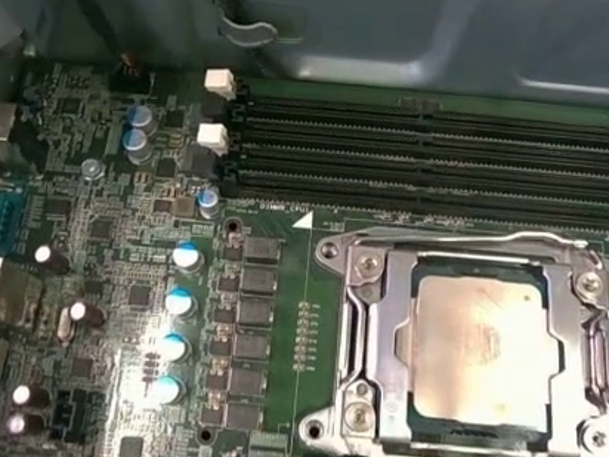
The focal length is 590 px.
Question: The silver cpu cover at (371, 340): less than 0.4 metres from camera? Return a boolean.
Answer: true

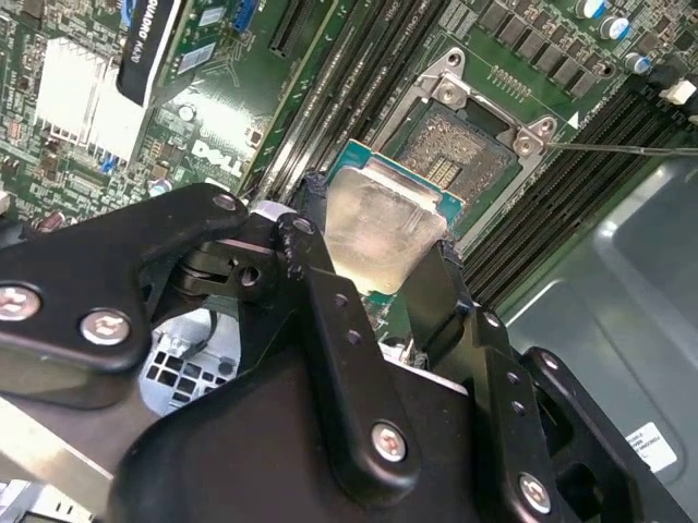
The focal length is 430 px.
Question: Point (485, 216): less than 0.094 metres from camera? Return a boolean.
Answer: false

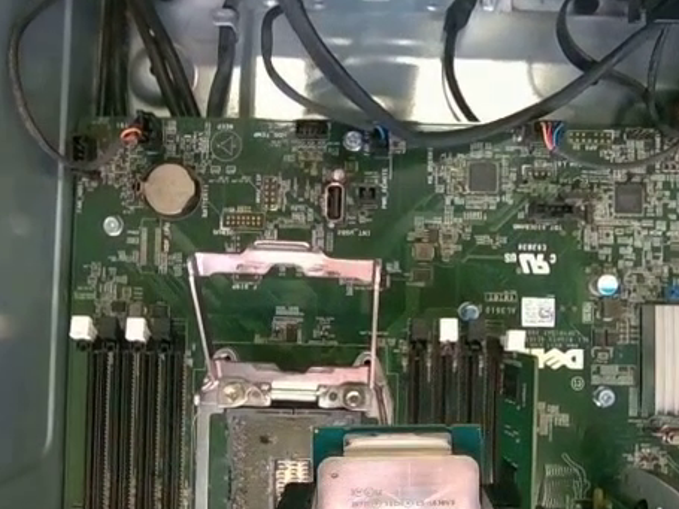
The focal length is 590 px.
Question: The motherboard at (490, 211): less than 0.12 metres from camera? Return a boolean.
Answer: false

